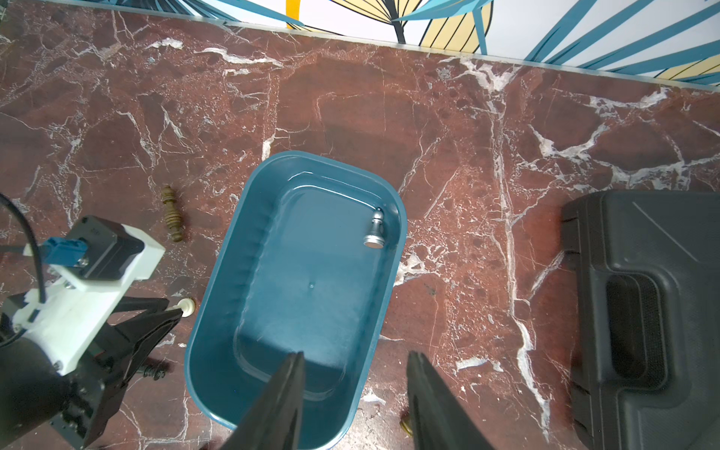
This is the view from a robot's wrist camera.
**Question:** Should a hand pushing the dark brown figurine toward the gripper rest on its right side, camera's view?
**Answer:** no

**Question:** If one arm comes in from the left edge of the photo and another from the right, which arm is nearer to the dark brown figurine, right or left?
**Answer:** left

